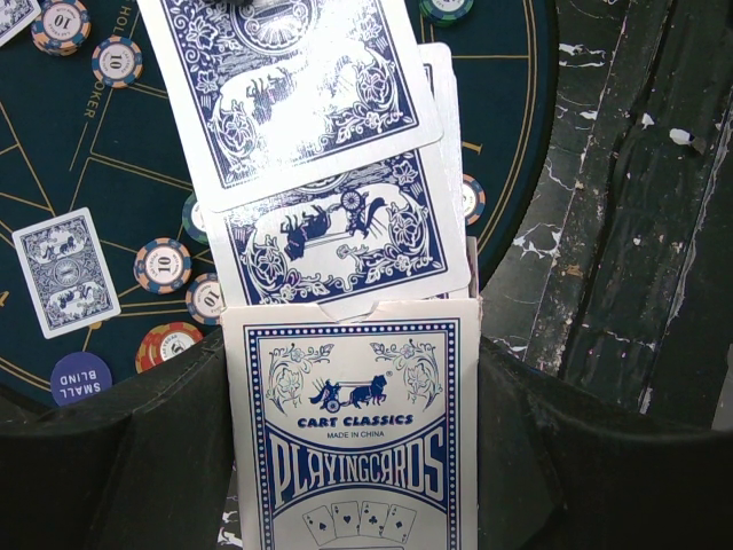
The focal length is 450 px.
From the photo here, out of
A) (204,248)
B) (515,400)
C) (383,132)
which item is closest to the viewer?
(515,400)

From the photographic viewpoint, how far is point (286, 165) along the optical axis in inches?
4.46

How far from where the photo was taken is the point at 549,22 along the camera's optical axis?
0.35 metres

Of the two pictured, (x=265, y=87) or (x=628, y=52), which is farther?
(x=628, y=52)

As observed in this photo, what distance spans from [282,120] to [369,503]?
10.1 cm

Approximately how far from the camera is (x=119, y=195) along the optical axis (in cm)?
34.8

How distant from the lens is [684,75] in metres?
0.36

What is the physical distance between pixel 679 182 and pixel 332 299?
0.36 m

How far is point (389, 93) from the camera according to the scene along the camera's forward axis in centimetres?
11.2

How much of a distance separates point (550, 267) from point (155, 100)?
0.34 meters

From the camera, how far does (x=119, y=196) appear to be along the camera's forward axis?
13.70 inches

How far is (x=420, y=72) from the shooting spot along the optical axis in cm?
11.1

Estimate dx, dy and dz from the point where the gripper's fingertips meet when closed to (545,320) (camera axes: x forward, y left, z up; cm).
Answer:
(20.4, -15.0, -1.5)

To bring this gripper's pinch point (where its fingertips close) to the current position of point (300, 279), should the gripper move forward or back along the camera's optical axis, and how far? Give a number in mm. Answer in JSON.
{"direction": "back", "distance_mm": 35}

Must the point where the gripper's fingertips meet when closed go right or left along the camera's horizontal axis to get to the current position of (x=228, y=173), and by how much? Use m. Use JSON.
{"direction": "left", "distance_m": 0.031}

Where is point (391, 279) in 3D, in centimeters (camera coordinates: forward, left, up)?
(11.3, -0.8, 0.0)

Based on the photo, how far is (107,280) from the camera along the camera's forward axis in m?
0.35

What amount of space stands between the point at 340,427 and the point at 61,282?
326 mm

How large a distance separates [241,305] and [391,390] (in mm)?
47

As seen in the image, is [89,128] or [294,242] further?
[89,128]

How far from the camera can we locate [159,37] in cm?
11.3

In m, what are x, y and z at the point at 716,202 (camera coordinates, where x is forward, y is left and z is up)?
(0.350, -0.283, 0.060)

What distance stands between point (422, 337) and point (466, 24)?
12.90 inches

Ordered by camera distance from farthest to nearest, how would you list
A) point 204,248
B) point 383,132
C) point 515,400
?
point 204,248
point 383,132
point 515,400

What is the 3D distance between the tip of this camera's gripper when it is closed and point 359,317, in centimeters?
3.7

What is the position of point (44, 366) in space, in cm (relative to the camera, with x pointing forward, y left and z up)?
(34.5, 24.4, -6.8)

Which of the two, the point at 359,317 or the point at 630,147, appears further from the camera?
the point at 630,147
